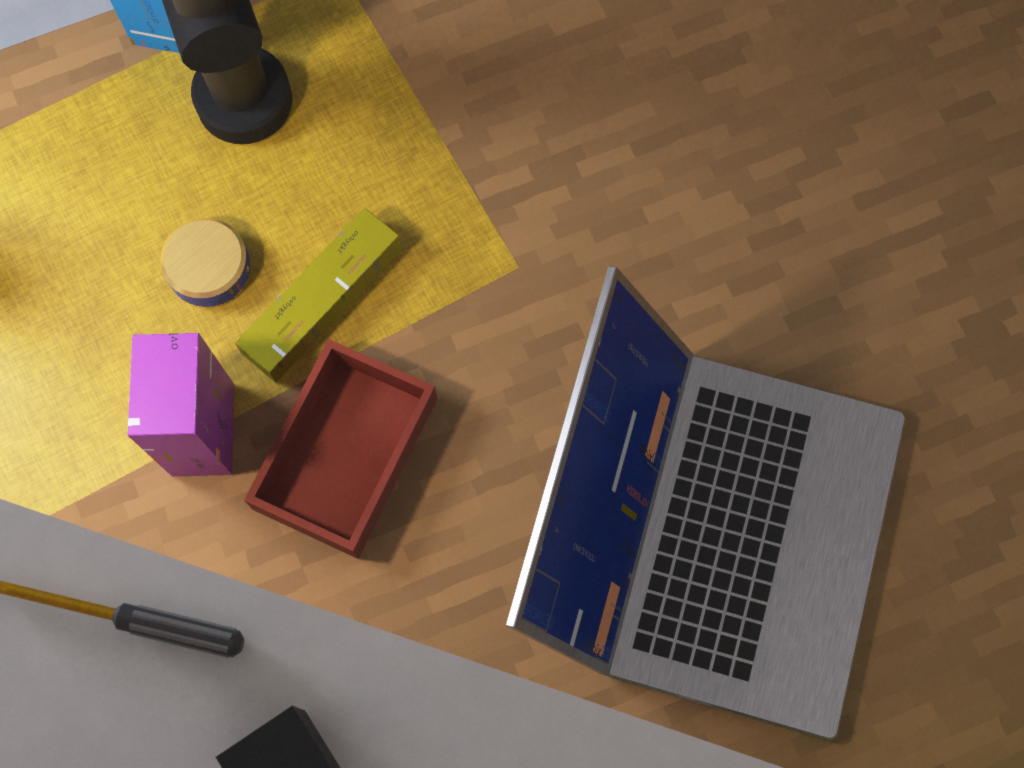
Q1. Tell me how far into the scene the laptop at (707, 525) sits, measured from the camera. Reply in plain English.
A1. From the lens, the laptop at (707, 525) is about 1.35 metres away.

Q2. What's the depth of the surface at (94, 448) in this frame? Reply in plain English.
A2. From the look of it, the surface at (94, 448) is 1.38 metres from the camera.

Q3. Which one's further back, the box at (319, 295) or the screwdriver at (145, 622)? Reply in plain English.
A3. Depth comparison of the box at (319, 295) and the screwdriver at (145, 622): the farther is the box.

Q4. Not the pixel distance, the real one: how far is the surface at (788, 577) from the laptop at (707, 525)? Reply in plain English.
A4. A string stretched from the surface at (788, 577) to the laptop at (707, 525) would measure 0.09 metres.

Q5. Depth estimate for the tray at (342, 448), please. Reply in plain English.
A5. The estimated depth of the tray at (342, 448) from the camera is 1.38 metres.

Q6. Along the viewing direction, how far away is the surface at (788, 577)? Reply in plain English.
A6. The estimated depth of the surface at (788, 577) from the camera is 1.33 metres.

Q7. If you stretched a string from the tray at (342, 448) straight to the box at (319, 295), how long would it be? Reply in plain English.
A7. distance from the tray at (342, 448) to the box at (319, 295) is roughly 0.15 metres

